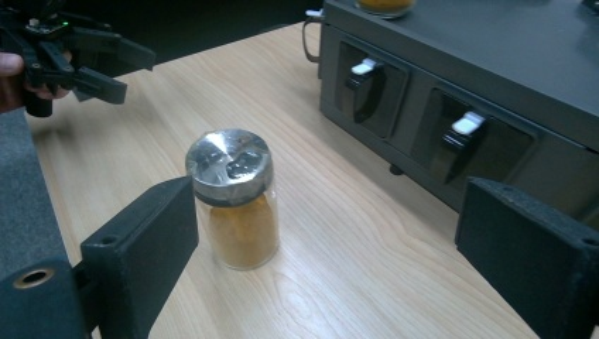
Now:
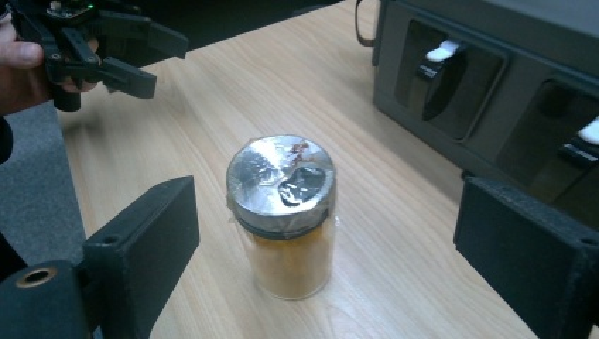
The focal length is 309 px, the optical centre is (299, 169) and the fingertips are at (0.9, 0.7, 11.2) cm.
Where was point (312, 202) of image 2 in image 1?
[251, 176]
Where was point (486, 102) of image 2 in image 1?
[400, 107]
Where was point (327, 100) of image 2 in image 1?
[280, 109]
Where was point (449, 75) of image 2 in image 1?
[375, 86]
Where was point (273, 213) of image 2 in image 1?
[221, 185]
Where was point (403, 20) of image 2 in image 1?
[335, 41]
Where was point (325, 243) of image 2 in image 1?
[270, 214]
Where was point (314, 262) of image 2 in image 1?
[259, 231]
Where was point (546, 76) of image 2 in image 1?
[433, 86]
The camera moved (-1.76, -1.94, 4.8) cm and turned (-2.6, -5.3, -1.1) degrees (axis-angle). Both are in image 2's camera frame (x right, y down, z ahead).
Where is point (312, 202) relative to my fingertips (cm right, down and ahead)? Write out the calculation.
Same point in image 1: (251, 176)
Lens distortion: small
Without the rotation = (251, 176) rotated by (2.6, 5.3, 1.1) degrees = (280, 161)
Disparity in y = 161 − 202 = -41 px
Pixels from centre = 161 − 169 = -8 px
Depth = (focal length × move down − pixels from centre × move ahead) / disparity = (309 × (-1.94) − (-8) × 4.8) / (-41) = (-599.46 − (-38.4)) / (-41) = -561.06 / (-41) = 13.7 cm
Right of the camera = (x − centre x) × depth / focal length = (312 − 299) × 13.7 / 309 = 0.6 cm
Down from the camera = (y − centre y) × depth / focal length = (202 − 169) × 13.7 / 309 = 1.5 cm
Offset = (right, down, depth) − fingertips = (0.6, 1.5, 13.7) − (0.9, 0.7, 11.2) = (-0.3, 0.8, 2.5) cm
Between the fingers? no
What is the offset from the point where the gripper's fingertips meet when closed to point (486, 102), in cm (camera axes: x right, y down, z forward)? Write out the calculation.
Same point in image 1: (400, 107)
Lens distortion: small
Without the rotation = (400, 107) rotated by (2.6, 5.3, 1.1) degrees = (435, 92)
Disparity in x = 435 − 486 = -51 px
Pixels from centre = 435 − 299 = 136 px
Depth = (focal length × move right − pixels from centre × move ahead) / disparity = (309 × (-1.76) − 136 × 4.8) / (-51) = (-543.84 − 652.8) / (-51) = -1196.64 / (-51) = 23.5 cm
Right of the camera ≈ 14.4 cm
Down from the camera ≈ -5.2 cm
Offset = (right, down, depth) − fingertips = (14.4, -5.2, 23.5) − (0.9, 0.7, 11.2) = (13.5, -5.9, 12.3) cm
Between the fingers? no
